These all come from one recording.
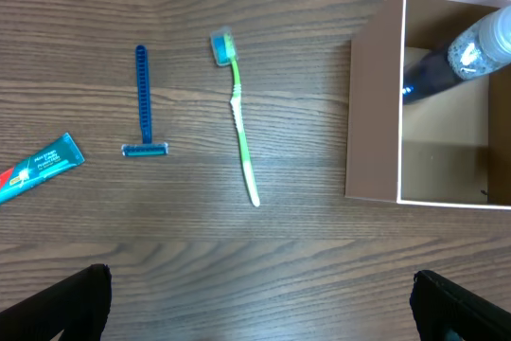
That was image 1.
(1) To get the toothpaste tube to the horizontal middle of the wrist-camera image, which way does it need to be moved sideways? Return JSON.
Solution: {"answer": "right"}
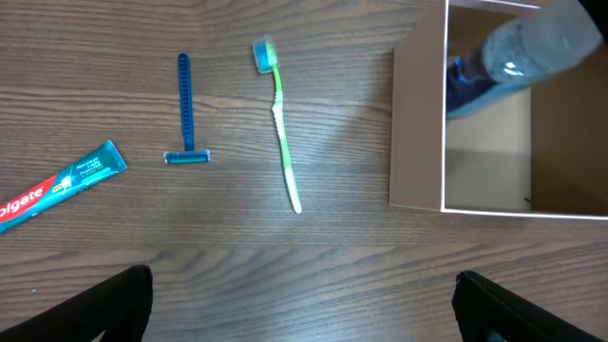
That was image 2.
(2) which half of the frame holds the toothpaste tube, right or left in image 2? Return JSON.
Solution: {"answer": "left"}
